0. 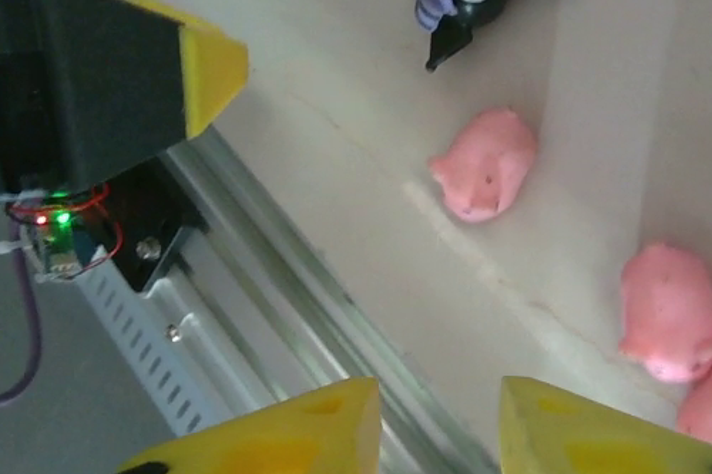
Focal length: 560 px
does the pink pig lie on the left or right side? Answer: Right.
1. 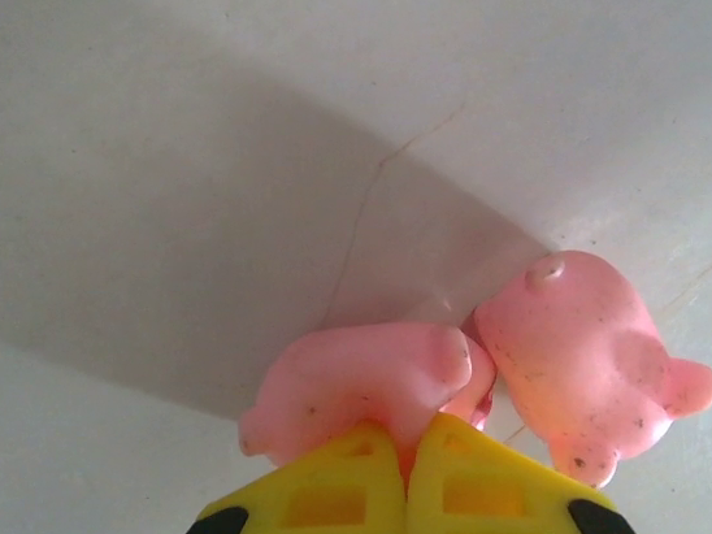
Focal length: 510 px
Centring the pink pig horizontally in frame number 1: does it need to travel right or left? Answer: Left.
